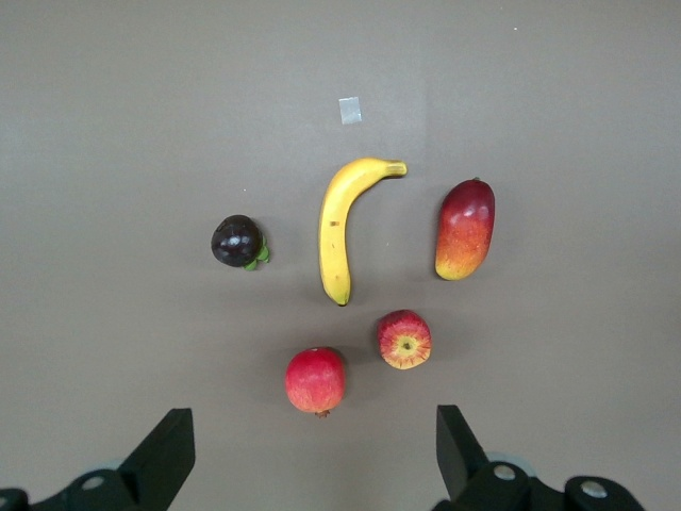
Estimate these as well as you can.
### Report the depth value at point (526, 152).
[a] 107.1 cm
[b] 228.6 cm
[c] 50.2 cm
c

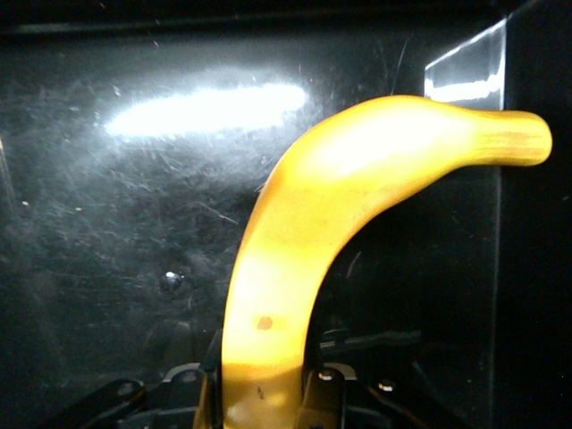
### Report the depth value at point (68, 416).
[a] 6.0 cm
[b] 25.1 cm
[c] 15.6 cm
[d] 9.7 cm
d

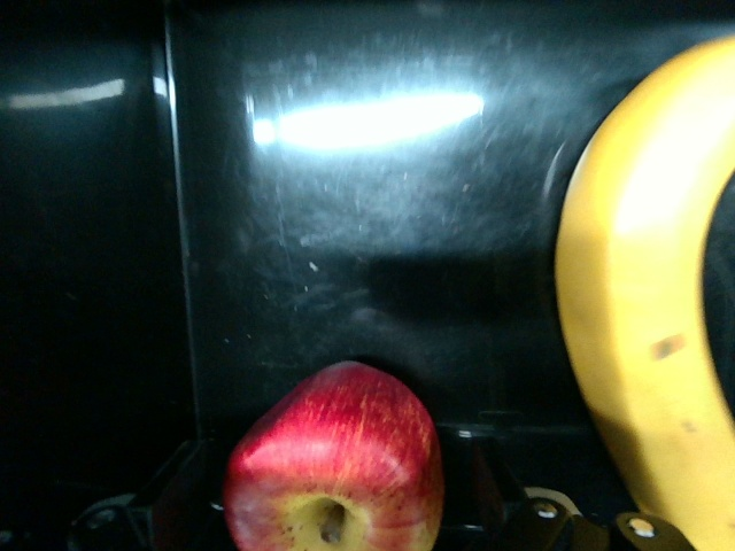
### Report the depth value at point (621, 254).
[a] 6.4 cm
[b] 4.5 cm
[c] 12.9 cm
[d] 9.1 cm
c

